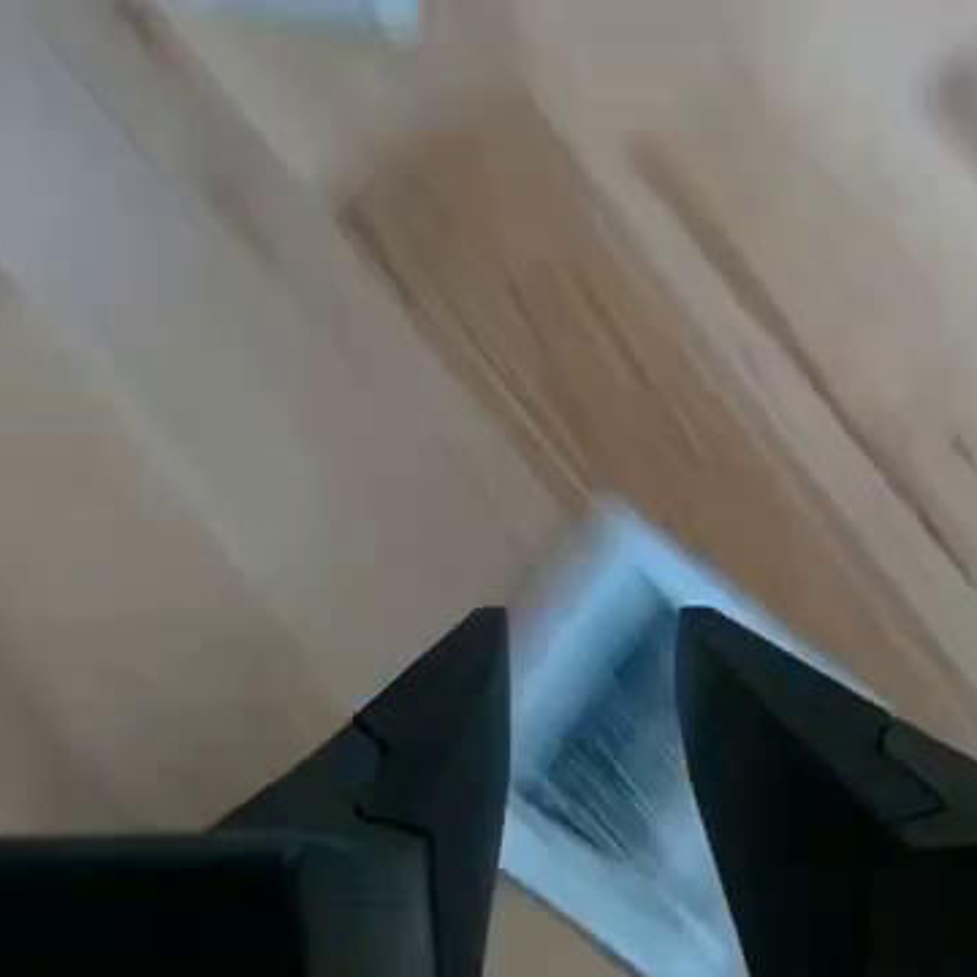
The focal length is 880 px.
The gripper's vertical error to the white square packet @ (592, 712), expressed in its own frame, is 1.7 centimeters down.
